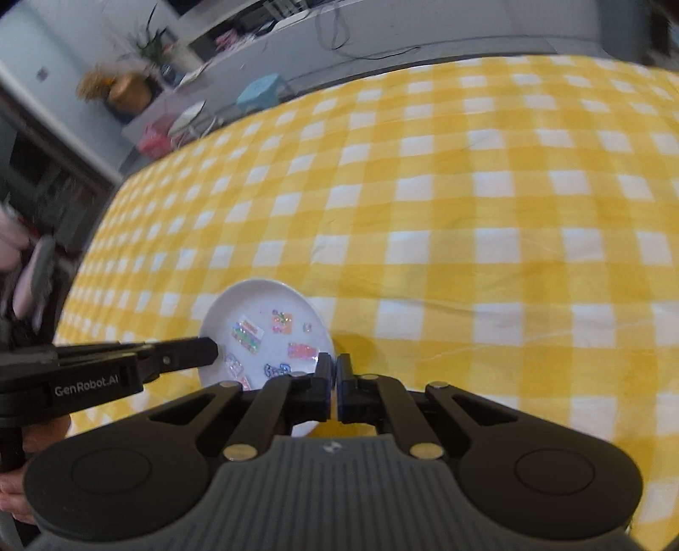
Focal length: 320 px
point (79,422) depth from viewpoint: 31.5 cm
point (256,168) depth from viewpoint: 35.4 cm
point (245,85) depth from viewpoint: 146.0 cm
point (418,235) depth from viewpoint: 21.9 cm
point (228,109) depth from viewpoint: 159.5 cm
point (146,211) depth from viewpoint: 46.4 cm
